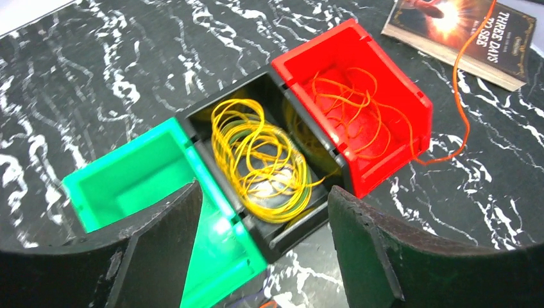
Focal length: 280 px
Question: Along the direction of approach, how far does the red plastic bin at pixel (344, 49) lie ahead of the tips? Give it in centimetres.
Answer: 25.6 centimetres

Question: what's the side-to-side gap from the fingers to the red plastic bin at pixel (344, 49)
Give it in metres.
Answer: Right: 0.104 metres

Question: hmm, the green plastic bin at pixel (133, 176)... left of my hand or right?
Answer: Left

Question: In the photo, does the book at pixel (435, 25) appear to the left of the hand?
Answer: Nope

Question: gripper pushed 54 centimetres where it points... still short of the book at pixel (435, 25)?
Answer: Nope

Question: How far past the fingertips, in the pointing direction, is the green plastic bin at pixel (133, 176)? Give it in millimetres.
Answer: 103 millimetres

